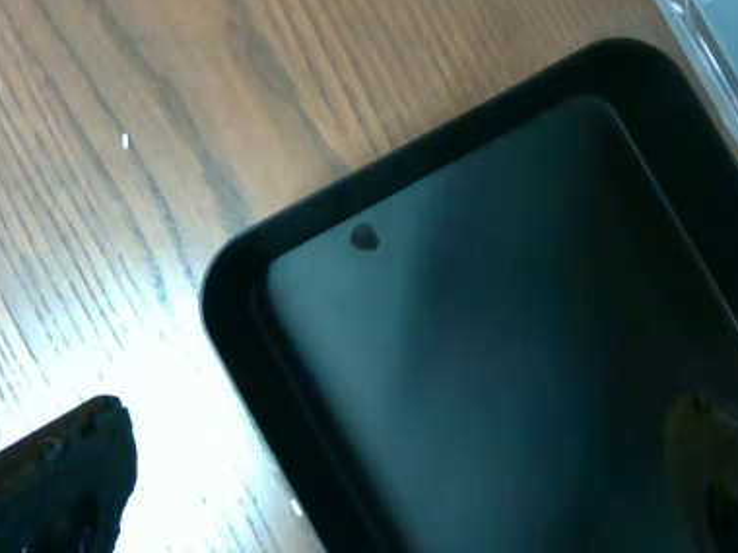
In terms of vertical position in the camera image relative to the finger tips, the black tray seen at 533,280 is further up.
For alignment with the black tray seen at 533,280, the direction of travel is right.
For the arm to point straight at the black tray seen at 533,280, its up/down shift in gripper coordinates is 2.6 inches down.
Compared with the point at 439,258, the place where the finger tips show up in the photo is lower.
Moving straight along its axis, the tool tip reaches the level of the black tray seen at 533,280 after 5.7 inches.
